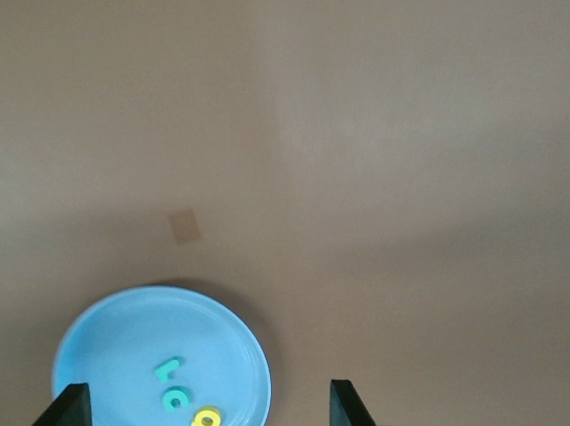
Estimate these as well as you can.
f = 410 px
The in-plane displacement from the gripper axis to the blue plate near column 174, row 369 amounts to 0.051m left and 0.080m down.
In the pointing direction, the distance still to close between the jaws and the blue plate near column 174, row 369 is 0.210m.
